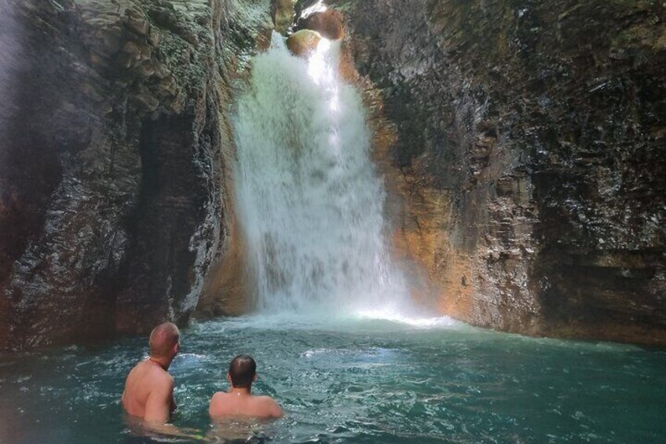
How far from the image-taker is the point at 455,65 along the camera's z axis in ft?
36.8

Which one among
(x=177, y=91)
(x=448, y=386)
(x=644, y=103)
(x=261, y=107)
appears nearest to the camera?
(x=448, y=386)

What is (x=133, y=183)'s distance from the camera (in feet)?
28.8

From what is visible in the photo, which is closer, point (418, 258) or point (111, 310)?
point (111, 310)

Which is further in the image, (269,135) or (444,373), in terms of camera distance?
(269,135)

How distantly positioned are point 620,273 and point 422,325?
4.03m

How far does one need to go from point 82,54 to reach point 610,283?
32.9ft

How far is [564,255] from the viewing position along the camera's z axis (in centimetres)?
852

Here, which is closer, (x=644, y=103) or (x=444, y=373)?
(x=444, y=373)

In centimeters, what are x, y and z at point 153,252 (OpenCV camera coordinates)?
(-356, 61, 905)

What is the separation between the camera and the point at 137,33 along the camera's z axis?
8406 millimetres

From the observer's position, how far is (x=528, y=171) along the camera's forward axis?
8922 mm

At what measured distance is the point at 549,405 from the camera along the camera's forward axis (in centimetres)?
490

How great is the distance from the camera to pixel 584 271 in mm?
8398

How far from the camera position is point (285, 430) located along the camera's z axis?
4.02 meters

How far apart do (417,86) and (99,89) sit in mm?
8227

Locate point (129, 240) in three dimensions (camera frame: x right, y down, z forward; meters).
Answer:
(-3.92, 0.35, 8.82)

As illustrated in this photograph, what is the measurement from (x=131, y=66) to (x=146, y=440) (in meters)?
7.01

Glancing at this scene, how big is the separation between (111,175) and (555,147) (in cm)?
827

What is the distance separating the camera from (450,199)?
11.4 metres

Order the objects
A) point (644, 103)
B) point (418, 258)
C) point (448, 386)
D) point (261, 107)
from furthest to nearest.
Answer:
1. point (261, 107)
2. point (418, 258)
3. point (644, 103)
4. point (448, 386)

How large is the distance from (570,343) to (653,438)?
169 inches

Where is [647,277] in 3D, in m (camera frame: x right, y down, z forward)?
(5.36, 0.94, 7.78)
